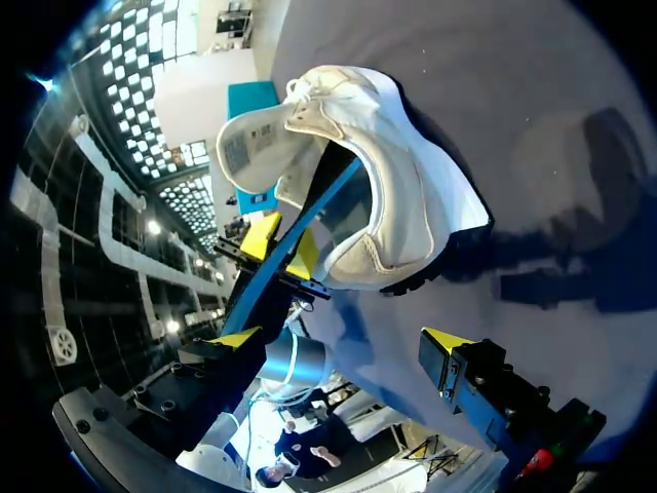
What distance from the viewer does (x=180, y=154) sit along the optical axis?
15.214 feet

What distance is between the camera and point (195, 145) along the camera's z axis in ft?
15.36

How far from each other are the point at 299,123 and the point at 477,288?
0.19m

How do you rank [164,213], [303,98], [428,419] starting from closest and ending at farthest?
[303,98], [428,419], [164,213]

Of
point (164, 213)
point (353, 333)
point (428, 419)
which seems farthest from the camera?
point (164, 213)

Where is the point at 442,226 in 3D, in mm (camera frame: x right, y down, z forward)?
(68, -18, 136)

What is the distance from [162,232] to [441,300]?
818.0 centimetres

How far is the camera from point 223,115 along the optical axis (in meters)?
4.19

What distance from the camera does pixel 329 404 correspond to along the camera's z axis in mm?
2735

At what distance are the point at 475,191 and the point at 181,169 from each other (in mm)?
7708

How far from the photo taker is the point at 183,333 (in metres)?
5.31

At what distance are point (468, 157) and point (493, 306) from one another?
120 mm

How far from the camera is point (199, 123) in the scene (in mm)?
4017

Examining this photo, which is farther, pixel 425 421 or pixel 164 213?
pixel 164 213

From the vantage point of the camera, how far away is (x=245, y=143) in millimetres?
142

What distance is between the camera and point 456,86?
11.2 centimetres

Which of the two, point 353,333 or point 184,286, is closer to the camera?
point 353,333

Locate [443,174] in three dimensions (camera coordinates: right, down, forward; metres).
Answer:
(0.075, -0.058, 0.141)

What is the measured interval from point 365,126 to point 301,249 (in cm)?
9.9

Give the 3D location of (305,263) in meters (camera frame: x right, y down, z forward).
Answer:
(-0.028, 0.008, 0.161)

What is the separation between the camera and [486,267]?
0.14m

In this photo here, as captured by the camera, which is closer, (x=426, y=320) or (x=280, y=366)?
(x=426, y=320)

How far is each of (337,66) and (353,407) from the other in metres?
1.80
